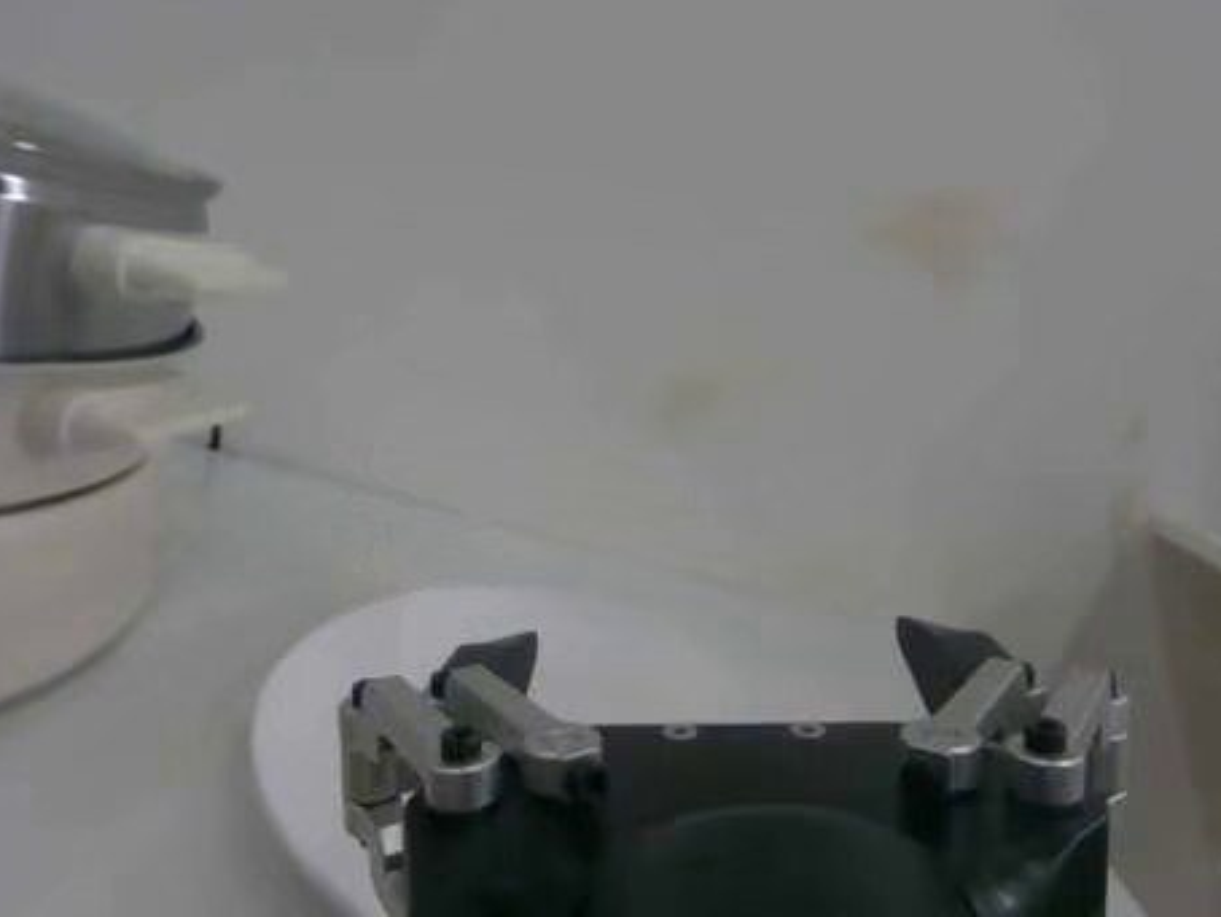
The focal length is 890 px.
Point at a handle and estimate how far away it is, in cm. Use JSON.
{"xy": [141, 264], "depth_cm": 31.3}
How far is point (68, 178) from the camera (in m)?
0.305
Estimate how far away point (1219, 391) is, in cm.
74.4
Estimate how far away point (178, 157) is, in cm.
68.5
